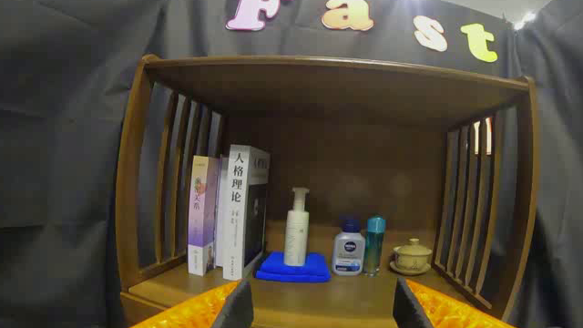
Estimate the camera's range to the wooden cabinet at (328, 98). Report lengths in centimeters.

Approx. 48.1 centimeters.

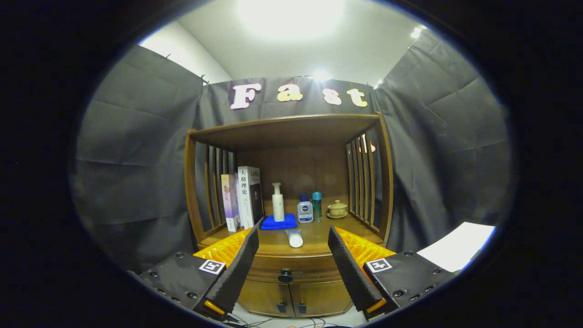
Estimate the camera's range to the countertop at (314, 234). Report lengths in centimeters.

Approx. 43.2 centimeters.

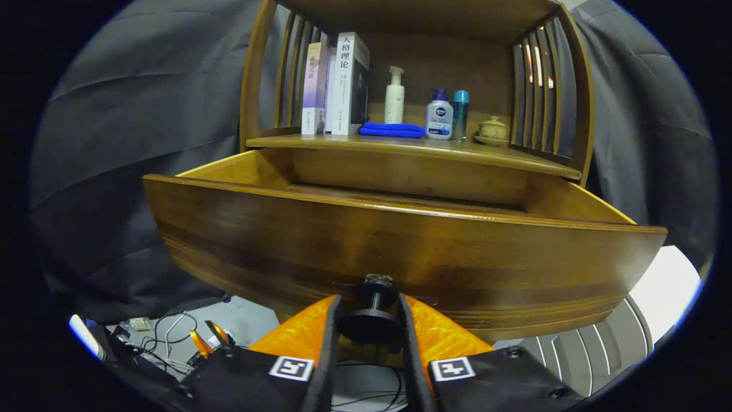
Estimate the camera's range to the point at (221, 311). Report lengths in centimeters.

Approx. 85.1 centimeters.

